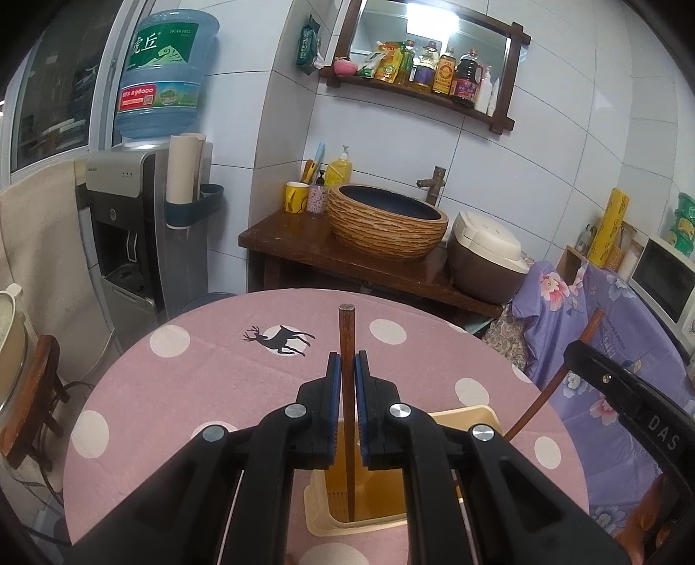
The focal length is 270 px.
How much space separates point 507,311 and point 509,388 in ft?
1.108

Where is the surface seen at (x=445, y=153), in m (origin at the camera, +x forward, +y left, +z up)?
(0.900, -0.384, 0.544)

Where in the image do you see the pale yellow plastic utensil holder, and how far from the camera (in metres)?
(470, 418), 0.184 metres

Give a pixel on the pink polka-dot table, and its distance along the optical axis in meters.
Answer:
[182, 382], 0.295 meters

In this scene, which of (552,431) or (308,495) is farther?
(552,431)

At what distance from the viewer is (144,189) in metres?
0.452

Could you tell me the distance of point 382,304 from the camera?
1.840ft

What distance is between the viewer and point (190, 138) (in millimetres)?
444

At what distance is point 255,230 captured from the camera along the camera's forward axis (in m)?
0.749

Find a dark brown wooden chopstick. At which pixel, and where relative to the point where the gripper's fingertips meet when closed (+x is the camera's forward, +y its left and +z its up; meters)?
(347, 344), offset (-0.017, 0.000, 0.012)

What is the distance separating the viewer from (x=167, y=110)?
1.425 ft

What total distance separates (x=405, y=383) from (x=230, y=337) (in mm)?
286

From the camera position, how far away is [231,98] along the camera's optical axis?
0.562 m

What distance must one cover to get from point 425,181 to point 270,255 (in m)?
0.580

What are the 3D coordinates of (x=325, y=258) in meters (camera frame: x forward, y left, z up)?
(0.698, 0.060, 0.086)

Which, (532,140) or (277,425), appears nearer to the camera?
(277,425)

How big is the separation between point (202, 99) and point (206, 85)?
0.049m

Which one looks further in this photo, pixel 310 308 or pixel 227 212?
pixel 227 212

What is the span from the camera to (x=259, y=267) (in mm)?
841

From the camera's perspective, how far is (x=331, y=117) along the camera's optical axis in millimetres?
900
